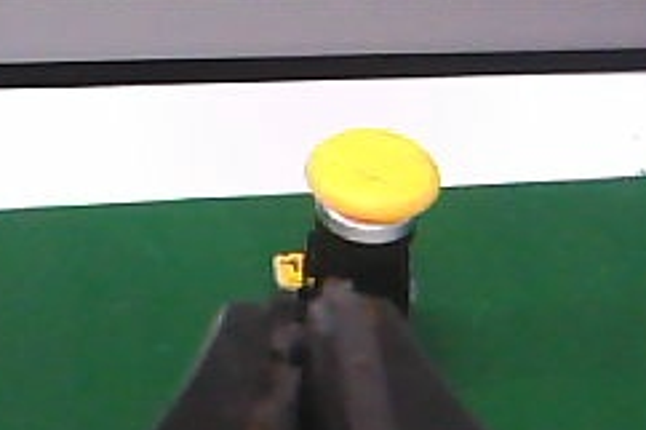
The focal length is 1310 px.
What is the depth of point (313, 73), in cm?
67.1
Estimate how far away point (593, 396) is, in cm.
40.0
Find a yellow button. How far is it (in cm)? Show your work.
Position in the image: (375, 177)
Edge pixels: (308, 176), (439, 176)
Apparent size = 439 − 308 = 131 px
Physical size ≈ 3.8 cm
Depth = focal length × physical size / apparent size = 1310 × 3.8 / 131 = 38.0 cm
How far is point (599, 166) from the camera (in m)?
0.62
